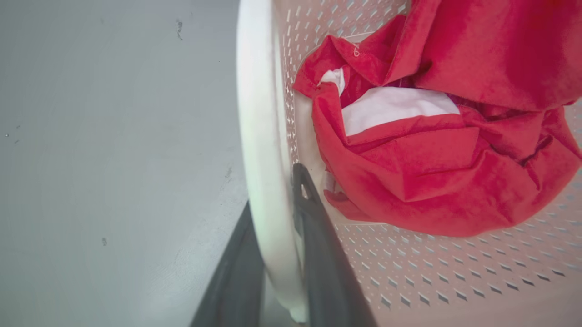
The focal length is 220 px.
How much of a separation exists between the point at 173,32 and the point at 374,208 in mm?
477

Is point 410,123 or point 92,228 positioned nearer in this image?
point 410,123

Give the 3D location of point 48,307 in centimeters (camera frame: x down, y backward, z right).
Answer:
(28.3, -37.9, -45.1)

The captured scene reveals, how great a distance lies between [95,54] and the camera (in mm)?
427

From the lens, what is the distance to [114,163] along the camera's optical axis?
1.356ft

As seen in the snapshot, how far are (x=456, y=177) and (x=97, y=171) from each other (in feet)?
1.83

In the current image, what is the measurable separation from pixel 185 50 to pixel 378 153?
41.7cm

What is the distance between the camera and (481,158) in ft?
0.63

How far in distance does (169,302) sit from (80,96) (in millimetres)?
431

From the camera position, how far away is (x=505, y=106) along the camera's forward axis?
18.1 cm

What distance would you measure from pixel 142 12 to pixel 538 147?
0.64 metres

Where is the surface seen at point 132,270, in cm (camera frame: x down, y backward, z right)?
(20.8, -39.3, -28.5)

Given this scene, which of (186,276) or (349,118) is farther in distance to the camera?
(186,276)

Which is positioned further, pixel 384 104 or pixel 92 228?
pixel 92 228

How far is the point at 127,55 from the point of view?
0.43 m

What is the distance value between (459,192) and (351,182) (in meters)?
0.10

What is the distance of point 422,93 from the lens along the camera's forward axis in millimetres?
199

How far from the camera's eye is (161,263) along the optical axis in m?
0.39

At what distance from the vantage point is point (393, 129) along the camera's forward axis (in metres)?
0.20

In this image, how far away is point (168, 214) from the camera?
15.65 inches

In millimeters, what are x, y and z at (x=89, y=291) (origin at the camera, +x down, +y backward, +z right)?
(252, -390, -372)
